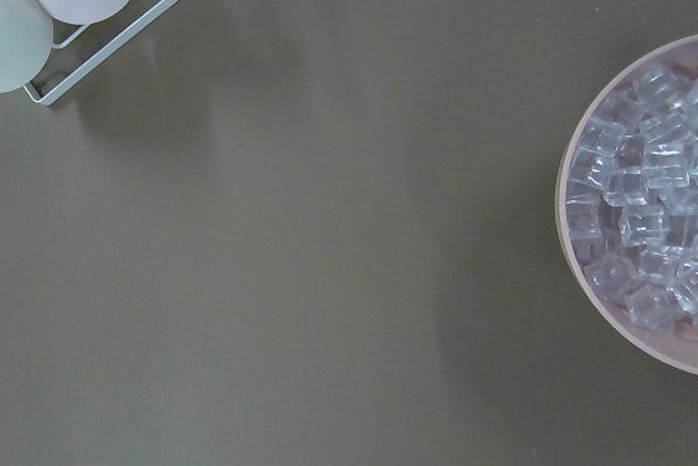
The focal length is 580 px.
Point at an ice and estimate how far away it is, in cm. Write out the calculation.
Pixel: (663, 160)
Edge pixels: (665, 144), (665, 188)
Size in the image = 188 - 144 = 44 px
Physical size: about 2.8 cm
Distance = focal length * physical size / size in the image = 580 * 2.8 / 44 = 36.9 cm
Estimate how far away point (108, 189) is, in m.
0.478
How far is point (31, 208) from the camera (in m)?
0.487
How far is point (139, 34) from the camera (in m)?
0.476
